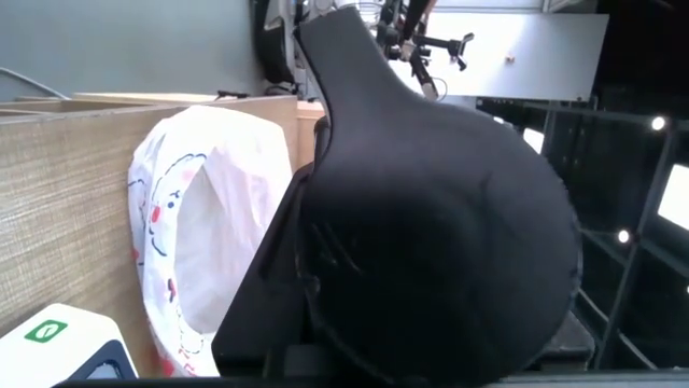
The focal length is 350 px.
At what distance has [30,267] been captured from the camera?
9.15 inches

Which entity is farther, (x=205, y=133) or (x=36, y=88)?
(x=36, y=88)

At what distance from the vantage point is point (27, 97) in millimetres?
864

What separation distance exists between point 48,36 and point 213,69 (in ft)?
2.849

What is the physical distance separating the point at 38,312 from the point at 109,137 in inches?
5.42

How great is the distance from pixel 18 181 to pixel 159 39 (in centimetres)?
136.3

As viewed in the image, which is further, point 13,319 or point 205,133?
point 205,133

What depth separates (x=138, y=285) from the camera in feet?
1.111

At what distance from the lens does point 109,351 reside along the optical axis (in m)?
0.234

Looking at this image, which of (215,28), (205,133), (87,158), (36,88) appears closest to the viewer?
(87,158)

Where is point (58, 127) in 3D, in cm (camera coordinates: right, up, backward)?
(-19.8, 4.4, -24.1)

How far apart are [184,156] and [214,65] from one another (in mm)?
1644

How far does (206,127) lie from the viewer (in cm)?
33.3

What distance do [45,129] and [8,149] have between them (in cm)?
2.7

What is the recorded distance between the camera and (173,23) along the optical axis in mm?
1406

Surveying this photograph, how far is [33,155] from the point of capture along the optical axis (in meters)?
0.226

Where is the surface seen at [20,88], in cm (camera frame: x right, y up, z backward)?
(-80.0, 25.5, -86.0)

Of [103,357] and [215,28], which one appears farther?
[215,28]

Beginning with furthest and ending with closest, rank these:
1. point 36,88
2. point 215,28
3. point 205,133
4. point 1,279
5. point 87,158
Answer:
point 215,28 → point 36,88 → point 205,133 → point 87,158 → point 1,279

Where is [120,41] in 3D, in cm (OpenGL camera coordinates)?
(-74.3, 50.0, -115.5)

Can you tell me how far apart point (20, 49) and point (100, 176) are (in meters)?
0.893

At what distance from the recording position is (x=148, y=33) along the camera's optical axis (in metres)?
1.277

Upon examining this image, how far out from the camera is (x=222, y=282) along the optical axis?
0.502 metres
